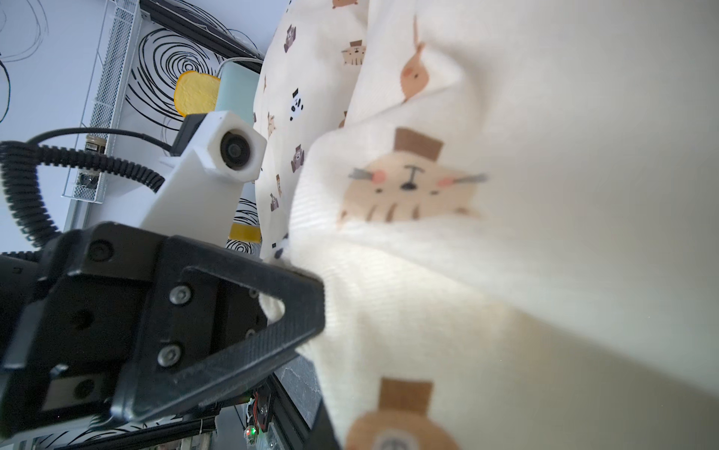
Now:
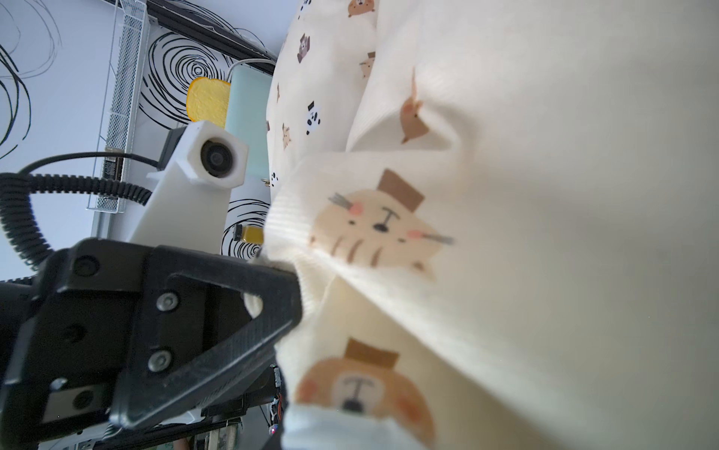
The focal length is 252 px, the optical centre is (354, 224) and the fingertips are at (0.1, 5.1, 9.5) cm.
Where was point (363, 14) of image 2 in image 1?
[346, 6]
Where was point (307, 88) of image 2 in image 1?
[291, 76]
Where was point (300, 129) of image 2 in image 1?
[284, 116]
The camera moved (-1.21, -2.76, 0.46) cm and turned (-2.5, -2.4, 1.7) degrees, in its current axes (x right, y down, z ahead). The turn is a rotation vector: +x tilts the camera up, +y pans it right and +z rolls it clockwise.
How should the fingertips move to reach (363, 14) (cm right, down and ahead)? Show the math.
Same point in image 1: (346, 6)
Lens distortion: small, but non-square pixels can throw off triangulation
Depth by eye ≈ 22.9 cm
Right of the camera ≈ 0.8 cm
Down from the camera ≈ -17.8 cm
Offset = (right, down, depth) − fingertips = (0.8, -17.8, 22.9) − (0.1, 5.1, 9.5) = (0.7, -22.9, 13.4) cm
If I closed now, would that point be between the fingertips? no
